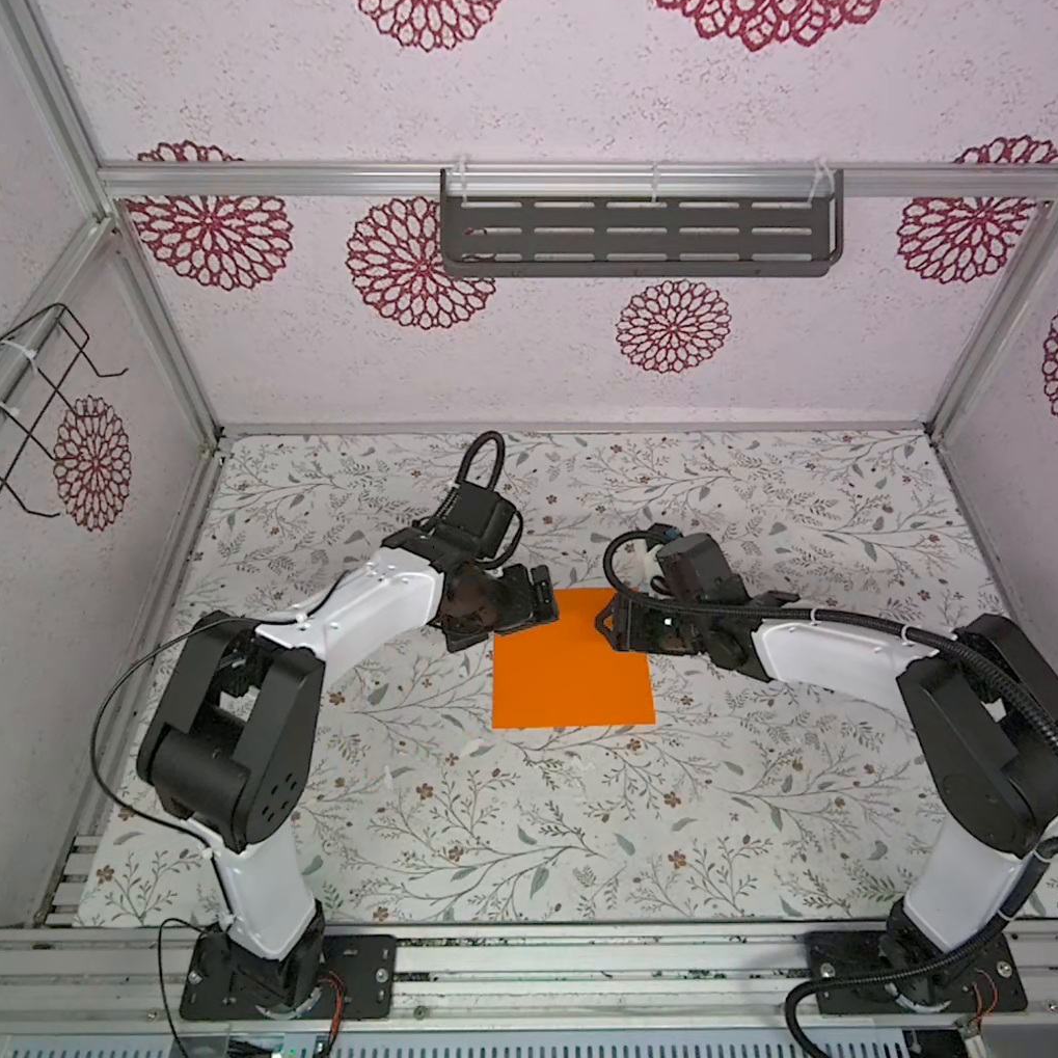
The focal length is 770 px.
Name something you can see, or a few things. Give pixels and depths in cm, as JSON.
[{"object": "aluminium front rail frame", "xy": [29, 977], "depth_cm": 76.8}]
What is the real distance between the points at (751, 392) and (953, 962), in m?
0.83
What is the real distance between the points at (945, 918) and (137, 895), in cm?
77.2
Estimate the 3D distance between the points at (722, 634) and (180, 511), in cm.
88.6
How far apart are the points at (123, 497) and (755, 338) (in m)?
0.93
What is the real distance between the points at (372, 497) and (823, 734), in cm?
69.4
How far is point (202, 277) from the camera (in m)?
1.06
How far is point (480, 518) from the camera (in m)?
0.76
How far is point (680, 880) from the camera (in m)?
0.81
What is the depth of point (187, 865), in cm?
82.3
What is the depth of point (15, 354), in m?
0.80
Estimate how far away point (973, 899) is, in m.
0.58
